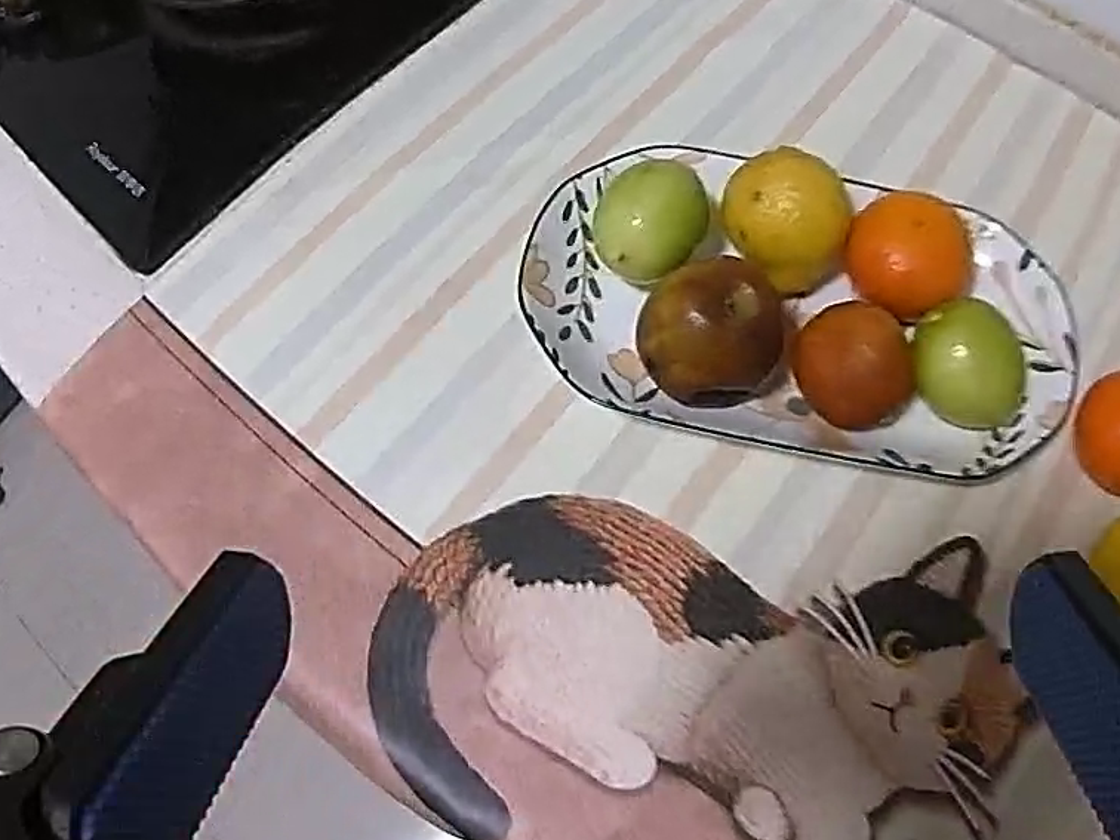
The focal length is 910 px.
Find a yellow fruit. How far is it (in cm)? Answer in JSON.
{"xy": [782, 208], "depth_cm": 41.6}
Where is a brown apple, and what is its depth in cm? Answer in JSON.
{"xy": [716, 322], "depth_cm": 38.1}
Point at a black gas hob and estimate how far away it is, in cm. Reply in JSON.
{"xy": [148, 114], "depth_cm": 51.6}
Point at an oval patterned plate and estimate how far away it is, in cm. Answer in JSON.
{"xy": [577, 308], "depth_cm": 44.1}
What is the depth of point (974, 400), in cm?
38.5
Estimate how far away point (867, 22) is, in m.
0.584
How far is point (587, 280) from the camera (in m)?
0.451
